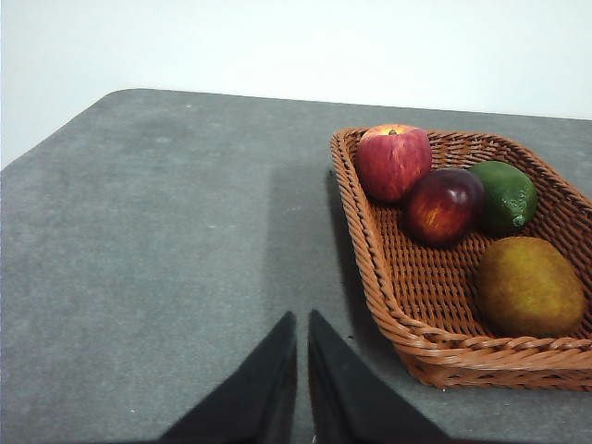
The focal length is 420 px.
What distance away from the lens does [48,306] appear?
275 mm

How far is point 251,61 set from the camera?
0.669 metres

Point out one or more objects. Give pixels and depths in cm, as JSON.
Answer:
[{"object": "red apple", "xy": [393, 162], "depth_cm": 36.5}, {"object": "basket", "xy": [389, 304], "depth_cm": 21.2}, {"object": "small green fruit", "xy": [504, 195], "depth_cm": 34.3}, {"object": "golden oval fruit", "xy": [529, 287], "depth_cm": 24.9}, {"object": "dark red fruit", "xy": [441, 205], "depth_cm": 32.2}]

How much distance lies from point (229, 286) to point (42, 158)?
29.4 cm

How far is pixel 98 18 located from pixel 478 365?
0.686 m

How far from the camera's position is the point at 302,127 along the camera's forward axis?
0.599 metres

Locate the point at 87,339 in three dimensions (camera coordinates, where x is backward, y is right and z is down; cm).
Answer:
(-25.6, -13.1, 7.1)

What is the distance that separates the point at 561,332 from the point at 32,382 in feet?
0.977

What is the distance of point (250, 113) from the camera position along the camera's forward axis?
633 mm

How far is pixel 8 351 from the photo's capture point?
0.803 feet

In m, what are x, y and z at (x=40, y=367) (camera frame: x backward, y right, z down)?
(-0.237, -0.148, 0.082)

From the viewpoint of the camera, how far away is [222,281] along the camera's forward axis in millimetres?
308

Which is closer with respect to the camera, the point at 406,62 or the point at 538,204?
the point at 538,204

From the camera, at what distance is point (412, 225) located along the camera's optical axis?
34.1cm

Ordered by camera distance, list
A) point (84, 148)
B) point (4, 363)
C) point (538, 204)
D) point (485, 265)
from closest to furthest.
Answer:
point (4, 363)
point (485, 265)
point (538, 204)
point (84, 148)

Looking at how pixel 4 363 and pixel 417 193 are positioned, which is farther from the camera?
pixel 417 193

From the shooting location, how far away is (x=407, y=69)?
685mm

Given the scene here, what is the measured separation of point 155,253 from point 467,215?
0.800 ft
